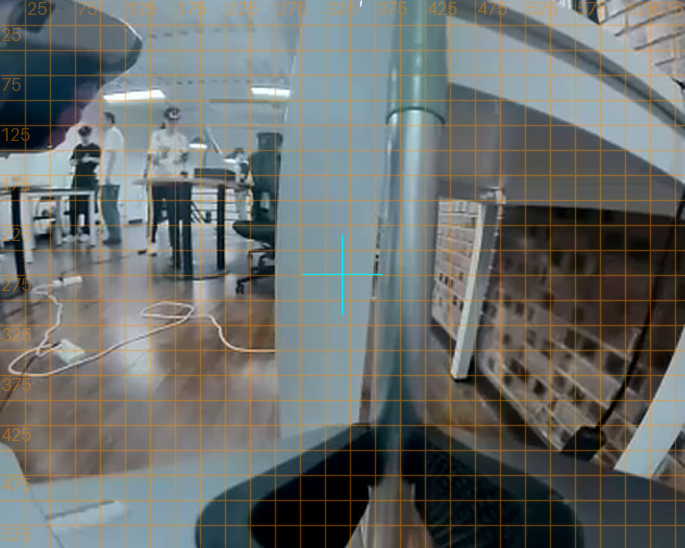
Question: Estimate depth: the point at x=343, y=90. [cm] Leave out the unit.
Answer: 12.0

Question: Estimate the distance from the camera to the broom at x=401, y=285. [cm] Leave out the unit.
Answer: 9.0

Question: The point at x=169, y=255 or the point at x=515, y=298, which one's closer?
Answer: point at x=515, y=298

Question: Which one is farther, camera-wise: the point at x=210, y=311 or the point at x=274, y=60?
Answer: point at x=274, y=60

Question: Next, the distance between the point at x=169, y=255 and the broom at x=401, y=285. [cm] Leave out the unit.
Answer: 344.0

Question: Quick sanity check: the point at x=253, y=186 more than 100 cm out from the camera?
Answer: yep

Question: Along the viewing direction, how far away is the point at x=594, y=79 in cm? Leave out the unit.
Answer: 11.6

